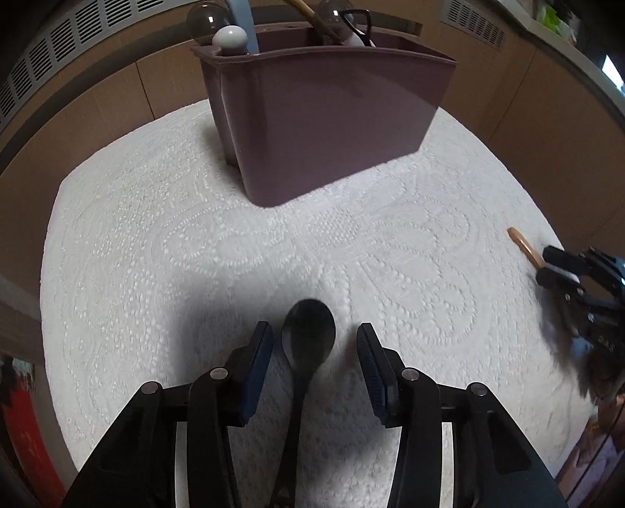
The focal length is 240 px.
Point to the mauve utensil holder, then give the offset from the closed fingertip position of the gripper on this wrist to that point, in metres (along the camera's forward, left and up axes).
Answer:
(324, 117), offset (-0.017, -0.007, 0.114)

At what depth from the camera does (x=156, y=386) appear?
0.063 metres

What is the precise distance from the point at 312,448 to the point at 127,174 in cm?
26.7

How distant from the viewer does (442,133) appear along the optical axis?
0.746ft

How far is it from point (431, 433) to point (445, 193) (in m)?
0.190

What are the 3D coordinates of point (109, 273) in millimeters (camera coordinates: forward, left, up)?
(128, 148, -7)

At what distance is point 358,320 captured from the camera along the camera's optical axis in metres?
0.129

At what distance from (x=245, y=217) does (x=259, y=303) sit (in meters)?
0.060

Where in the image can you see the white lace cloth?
(156, 254)

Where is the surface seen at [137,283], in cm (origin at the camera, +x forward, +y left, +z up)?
(12.8, 11.6, -1.3)

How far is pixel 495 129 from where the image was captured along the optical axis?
0.495 meters

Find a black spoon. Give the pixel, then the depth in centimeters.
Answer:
(309, 336), 11.9 centimeters

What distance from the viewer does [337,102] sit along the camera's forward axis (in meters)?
0.107

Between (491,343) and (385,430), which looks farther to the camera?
(491,343)

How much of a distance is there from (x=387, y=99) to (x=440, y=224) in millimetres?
99

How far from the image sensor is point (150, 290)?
0.127 metres

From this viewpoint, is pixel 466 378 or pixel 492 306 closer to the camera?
pixel 466 378

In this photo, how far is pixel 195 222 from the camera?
0.491 ft

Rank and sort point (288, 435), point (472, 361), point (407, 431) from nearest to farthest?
point (407, 431)
point (288, 435)
point (472, 361)

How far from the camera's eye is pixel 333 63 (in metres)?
0.083
